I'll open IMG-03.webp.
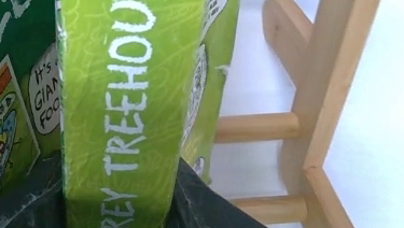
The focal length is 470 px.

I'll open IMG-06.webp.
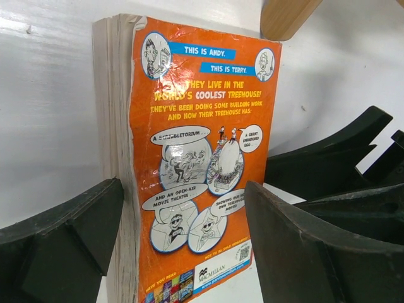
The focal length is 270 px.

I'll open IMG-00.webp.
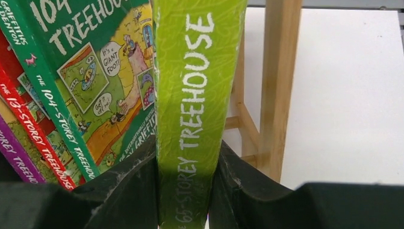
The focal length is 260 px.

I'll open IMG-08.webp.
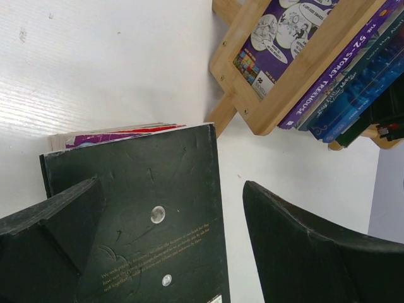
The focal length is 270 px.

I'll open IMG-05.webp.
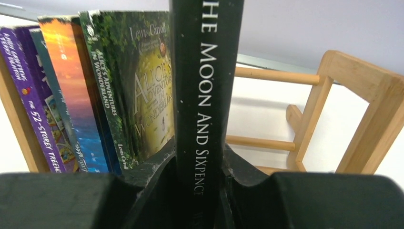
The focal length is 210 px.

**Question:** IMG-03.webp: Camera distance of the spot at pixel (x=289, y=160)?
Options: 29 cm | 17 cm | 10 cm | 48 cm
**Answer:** 29 cm

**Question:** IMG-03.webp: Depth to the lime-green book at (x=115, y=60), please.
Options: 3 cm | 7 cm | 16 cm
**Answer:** 7 cm

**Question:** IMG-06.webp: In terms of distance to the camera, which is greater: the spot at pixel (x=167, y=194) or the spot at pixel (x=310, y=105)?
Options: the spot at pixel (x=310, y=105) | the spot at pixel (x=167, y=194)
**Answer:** the spot at pixel (x=310, y=105)

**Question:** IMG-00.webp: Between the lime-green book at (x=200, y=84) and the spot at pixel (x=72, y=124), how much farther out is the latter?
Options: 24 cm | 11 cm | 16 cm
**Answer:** 11 cm

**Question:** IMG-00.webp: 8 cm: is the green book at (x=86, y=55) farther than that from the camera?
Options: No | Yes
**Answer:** Yes

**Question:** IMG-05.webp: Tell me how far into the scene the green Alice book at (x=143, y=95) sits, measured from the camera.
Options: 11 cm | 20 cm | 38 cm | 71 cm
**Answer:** 20 cm

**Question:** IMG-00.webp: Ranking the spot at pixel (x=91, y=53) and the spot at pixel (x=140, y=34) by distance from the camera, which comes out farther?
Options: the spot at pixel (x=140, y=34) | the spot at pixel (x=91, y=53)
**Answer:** the spot at pixel (x=140, y=34)

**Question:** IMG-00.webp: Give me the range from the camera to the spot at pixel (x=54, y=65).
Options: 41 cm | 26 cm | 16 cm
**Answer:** 16 cm

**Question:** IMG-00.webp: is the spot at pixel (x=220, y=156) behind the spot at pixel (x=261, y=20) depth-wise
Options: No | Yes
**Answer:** No

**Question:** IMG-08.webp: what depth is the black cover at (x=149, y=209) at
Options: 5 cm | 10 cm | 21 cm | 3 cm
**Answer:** 21 cm

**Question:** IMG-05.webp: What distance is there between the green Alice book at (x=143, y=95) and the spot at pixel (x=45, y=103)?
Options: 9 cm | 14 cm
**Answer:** 9 cm

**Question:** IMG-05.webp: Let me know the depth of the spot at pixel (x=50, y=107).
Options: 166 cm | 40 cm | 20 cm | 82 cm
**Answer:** 20 cm

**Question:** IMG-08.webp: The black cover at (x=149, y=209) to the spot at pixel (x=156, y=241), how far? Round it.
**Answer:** 3 cm

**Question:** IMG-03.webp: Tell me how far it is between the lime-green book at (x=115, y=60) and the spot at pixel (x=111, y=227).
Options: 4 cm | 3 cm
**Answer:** 4 cm

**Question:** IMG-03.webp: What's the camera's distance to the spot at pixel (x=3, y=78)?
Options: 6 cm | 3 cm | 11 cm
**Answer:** 11 cm

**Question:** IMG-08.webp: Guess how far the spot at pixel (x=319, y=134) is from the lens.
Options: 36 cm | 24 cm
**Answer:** 36 cm

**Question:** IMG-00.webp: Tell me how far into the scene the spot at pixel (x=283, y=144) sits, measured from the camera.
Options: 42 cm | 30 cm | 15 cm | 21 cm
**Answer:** 21 cm

